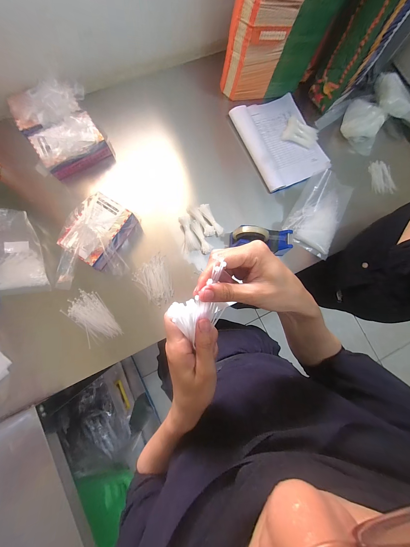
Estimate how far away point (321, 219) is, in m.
0.577
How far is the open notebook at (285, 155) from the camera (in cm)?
67.5
